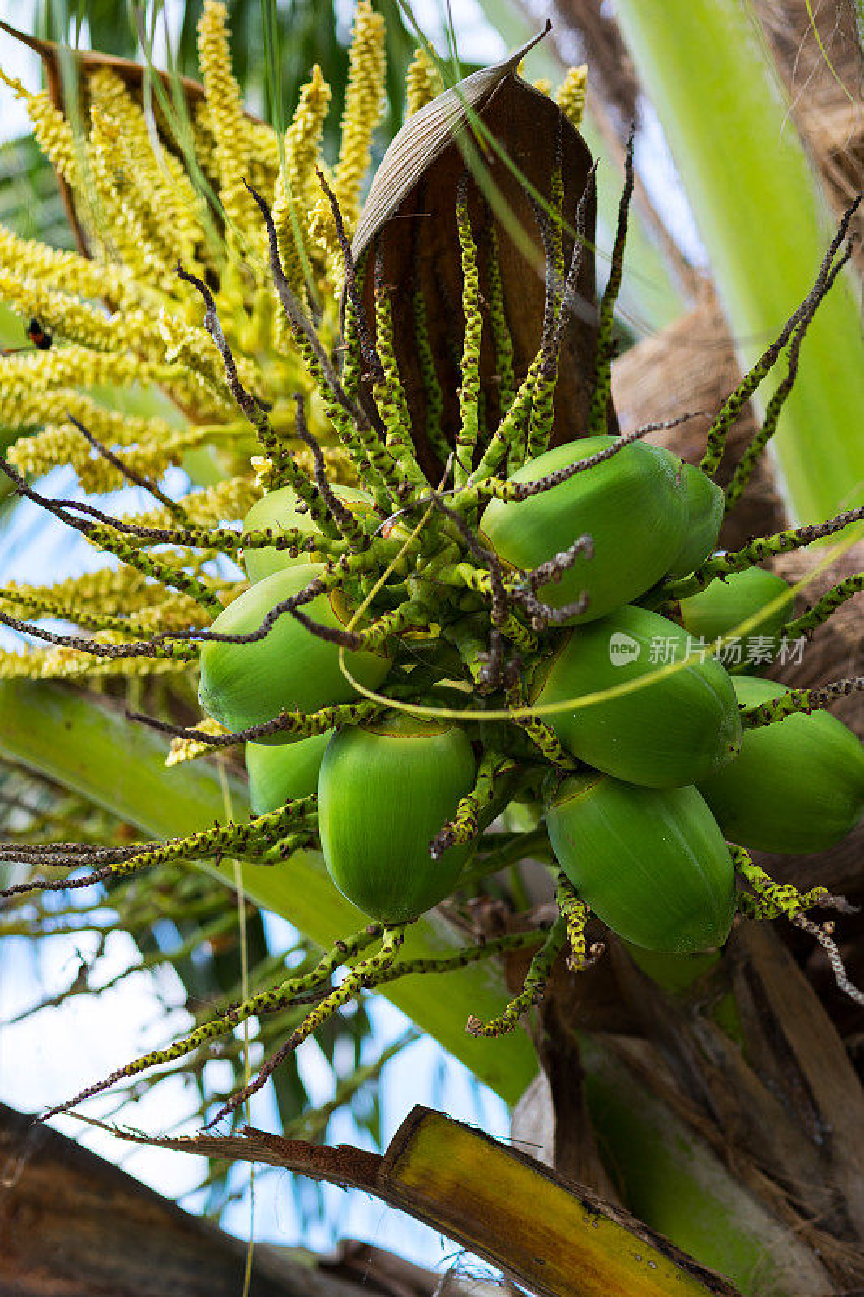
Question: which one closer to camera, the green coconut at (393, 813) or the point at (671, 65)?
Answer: The green coconut at (393, 813)

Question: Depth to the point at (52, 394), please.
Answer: 244.4cm

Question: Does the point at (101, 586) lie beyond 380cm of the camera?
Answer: No

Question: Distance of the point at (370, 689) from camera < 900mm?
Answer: No

